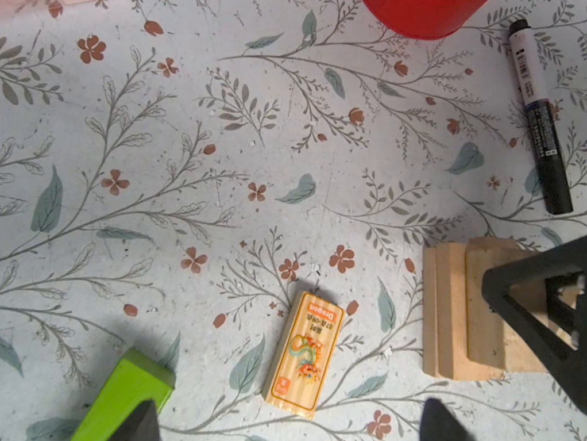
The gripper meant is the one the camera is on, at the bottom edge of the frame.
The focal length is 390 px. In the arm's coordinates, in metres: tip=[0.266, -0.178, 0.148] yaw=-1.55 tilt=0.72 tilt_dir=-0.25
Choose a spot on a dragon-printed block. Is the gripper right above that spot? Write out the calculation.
Dragon-printed block: pixel (304, 355)
Spot straight below the gripper: (230, 352)
Gap right in the image ≈ 0.040 m
Gap up in the image ≈ -0.002 m
Image right, in the arm's axes = (cos(yaw), sin(yaw)) = (cos(-1.55), sin(-1.55)) = (0.021, -1.000)
Image up, in the arm's axes = (-sin(yaw), cos(yaw)) = (1.000, 0.021)
Move = gap right × image right + gap up × image up = 0.040 × (0.021, -1.000) + (-0.002) × (1.000, 0.021) = (-0.001, -0.040) m
Goal = tip + move = (0.266, -0.178) + (-0.001, -0.040) = (0.265, -0.218) m
Distance to move = √((-0.001)² + (-0.040)²) = 0.040 m
Lined up (within 0.02 m)? 0.040 ≥ 0.02, so no
